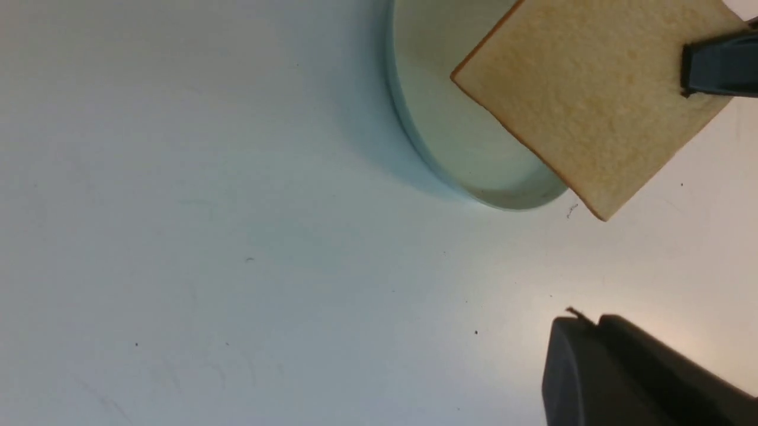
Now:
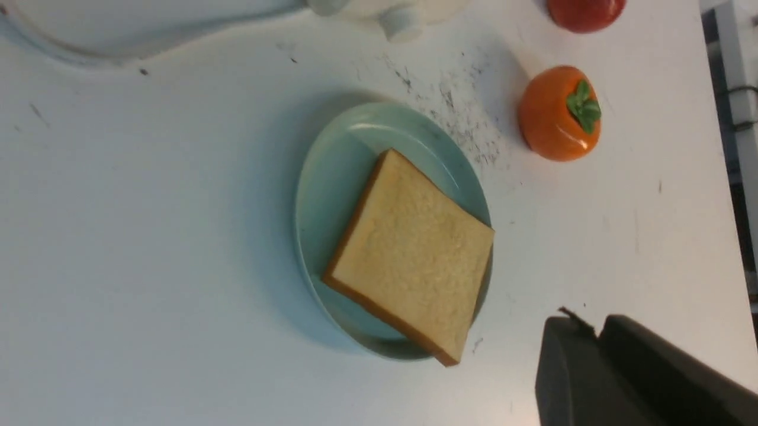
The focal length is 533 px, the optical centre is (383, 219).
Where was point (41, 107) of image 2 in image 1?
out of view
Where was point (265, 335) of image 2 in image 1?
[368, 171]
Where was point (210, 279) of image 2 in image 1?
[312, 99]
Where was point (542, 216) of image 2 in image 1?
hidden
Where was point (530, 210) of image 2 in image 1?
hidden
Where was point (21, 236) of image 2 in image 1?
[110, 16]
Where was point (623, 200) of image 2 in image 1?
hidden
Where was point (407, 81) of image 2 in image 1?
out of view
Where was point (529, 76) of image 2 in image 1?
out of view
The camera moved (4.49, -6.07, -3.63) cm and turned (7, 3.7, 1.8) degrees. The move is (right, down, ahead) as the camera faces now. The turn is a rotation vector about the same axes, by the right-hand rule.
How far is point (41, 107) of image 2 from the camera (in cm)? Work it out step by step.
In image 1: out of view, so can't triangulate
Estimated depth ≈ 26.8 cm
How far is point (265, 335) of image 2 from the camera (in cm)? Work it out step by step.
In image 1: (368, 171)
Lens distortion: small
With the camera's turn undone = (368, 171) rotated by (-7, -3.7, -1.8) degrees = (333, 237)
Shift in y = 237 - 335 = -98 px
Pixels from centre = 237 - 219 = 18 px
Depth = (focal length · move down - pixels from centre · move ahead) / shift = (533 · (-6.07) - 18 · (-3.63)) / (-98) = (-3235.31 - (-65.34)) / (-98) = -3169.97 / (-98) = 32.3 cm
